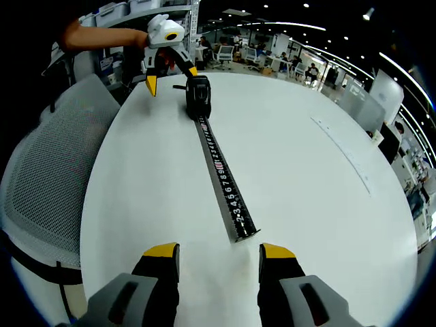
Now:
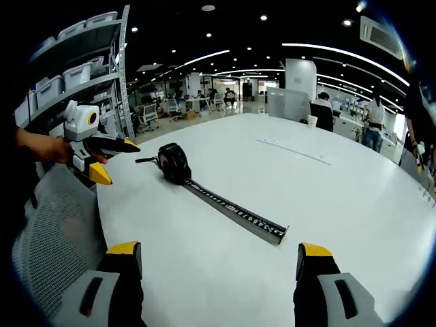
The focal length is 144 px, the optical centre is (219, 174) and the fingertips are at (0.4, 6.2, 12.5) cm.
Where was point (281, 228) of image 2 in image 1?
[250, 226]
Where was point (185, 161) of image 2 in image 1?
[208, 97]
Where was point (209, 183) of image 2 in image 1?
[221, 132]
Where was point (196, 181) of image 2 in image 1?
[210, 122]
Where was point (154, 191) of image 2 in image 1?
[167, 117]
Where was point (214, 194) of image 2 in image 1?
[215, 142]
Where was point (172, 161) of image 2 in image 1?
[192, 92]
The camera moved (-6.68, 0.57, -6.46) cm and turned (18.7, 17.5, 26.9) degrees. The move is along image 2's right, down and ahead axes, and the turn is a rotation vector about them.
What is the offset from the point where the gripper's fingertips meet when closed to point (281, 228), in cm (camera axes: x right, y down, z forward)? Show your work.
Same point in image 1: (250, 226)
Lens distortion: too large to triangulate
Depth ~ 19.3 cm
Right of the camera ~ 9.2 cm
Down from the camera ~ 8.3 cm
From the fingertips = (right, down, depth) - fingertips = (9.2, 8.3, 19.3) - (0.4, 6.2, 12.5) = (8.8, 2.1, 6.8) cm
If I closed now, would that point be between the fingertips? no
